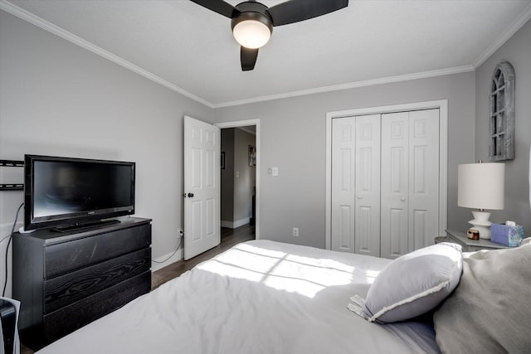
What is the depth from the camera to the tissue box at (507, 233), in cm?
166.1
